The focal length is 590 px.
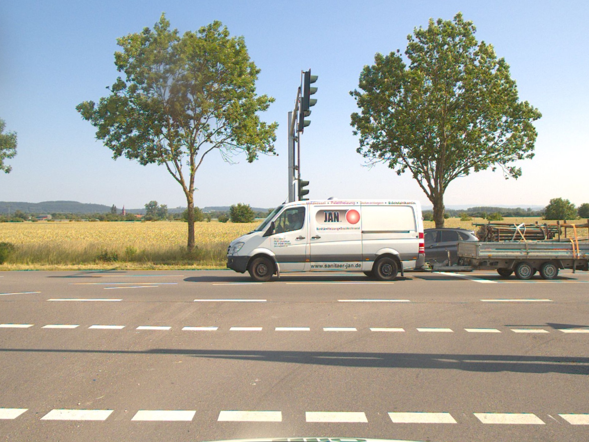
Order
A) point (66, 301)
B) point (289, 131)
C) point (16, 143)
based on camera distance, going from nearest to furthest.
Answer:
point (66, 301) < point (289, 131) < point (16, 143)

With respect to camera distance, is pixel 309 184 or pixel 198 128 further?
pixel 198 128

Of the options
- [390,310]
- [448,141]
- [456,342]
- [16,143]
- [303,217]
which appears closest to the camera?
[456,342]

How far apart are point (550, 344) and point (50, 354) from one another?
6.18m

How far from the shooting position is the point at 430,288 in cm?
1479

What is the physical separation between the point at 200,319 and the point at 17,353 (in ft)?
10.4

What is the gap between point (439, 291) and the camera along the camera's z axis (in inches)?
554

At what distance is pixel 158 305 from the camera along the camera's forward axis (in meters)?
11.3

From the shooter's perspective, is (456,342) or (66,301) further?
(66,301)

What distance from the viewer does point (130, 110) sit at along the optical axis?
108 ft

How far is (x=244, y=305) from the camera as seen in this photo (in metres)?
11.5

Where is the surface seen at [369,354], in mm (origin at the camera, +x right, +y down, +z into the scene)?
(884, 1493, 7004)

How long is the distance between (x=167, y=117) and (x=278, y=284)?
18.1 m

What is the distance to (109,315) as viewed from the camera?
1002 cm

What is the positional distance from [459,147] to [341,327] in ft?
82.3

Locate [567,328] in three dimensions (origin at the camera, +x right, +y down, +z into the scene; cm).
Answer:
(405, 152, 888)

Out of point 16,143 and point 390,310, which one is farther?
point 16,143

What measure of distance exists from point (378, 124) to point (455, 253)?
67.6 ft

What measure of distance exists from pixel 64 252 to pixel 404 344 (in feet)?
94.3

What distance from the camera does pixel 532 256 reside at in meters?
17.7

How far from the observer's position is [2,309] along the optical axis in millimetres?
10549

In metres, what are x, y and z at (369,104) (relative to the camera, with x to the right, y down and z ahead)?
(4.18, -6.21, 33.14)

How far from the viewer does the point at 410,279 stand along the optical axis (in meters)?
17.7
